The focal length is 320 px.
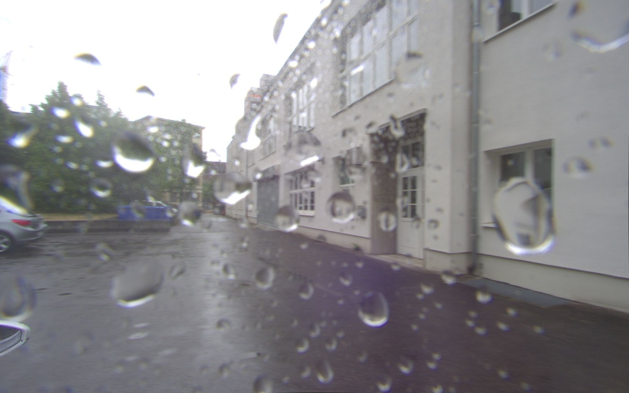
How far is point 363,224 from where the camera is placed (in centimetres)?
985

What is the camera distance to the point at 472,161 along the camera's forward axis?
6.79 metres

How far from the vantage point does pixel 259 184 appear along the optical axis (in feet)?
79.2

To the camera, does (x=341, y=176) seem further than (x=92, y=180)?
No

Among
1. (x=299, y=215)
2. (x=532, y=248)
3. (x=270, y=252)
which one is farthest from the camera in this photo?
(x=299, y=215)

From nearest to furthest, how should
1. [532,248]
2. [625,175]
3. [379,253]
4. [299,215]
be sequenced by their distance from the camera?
[625,175] < [532,248] < [379,253] < [299,215]

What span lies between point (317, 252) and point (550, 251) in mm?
6047

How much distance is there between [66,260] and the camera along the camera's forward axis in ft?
27.4

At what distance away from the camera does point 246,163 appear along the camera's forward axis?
29106 millimetres

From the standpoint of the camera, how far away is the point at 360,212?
386 inches

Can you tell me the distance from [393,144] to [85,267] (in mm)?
8590

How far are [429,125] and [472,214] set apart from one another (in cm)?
210

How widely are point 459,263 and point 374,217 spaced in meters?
3.12

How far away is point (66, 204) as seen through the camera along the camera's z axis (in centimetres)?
2224

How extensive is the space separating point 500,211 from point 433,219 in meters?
1.30

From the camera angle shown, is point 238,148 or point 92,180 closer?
point 92,180

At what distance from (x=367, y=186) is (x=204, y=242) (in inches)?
262

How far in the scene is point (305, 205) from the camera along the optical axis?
1588 cm

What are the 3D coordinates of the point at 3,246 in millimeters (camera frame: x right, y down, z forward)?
(-9235, 1259, 9526)

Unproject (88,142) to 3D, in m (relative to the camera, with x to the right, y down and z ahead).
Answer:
(-15.13, -3.83, 21.54)

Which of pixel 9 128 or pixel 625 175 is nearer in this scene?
pixel 625 175

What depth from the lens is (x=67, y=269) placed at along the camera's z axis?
24.3 feet

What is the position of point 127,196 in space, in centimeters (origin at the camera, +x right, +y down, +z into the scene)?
(-1426, -41, 2453)
